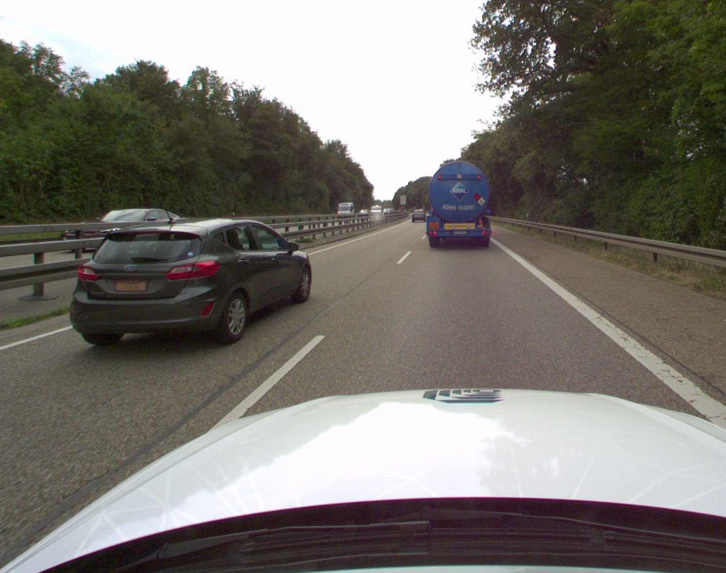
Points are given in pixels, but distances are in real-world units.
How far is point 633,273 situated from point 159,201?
3997 centimetres

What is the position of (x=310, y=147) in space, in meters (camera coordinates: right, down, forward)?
(-7.31, -20.21, 70.56)

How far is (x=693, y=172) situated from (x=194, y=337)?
1429cm

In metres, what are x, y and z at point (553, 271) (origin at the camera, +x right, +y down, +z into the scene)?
(4.61, -0.30, 10.93)

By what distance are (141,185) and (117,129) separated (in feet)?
17.5

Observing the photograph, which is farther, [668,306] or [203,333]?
[668,306]

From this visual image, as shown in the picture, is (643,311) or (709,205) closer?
(643,311)

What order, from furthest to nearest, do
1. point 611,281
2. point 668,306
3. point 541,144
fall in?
point 541,144
point 611,281
point 668,306

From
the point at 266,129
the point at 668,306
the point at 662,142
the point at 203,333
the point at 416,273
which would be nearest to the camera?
the point at 203,333

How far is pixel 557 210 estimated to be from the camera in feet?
109

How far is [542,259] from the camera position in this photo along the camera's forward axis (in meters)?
13.8

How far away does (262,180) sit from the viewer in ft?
226

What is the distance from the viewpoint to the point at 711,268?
915cm

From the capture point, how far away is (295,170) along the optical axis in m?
74.1

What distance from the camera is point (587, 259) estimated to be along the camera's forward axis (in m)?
13.3

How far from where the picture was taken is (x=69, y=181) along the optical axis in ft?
107

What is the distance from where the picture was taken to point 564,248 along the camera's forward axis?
1681 centimetres

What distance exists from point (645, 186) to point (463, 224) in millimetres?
8047

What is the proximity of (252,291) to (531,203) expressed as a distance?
38315 millimetres

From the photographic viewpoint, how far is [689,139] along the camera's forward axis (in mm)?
13775

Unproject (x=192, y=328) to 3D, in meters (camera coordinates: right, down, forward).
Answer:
(-1.61, 0.37, 5.26)

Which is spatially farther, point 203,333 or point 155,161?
point 155,161

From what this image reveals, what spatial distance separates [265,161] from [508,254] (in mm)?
52851
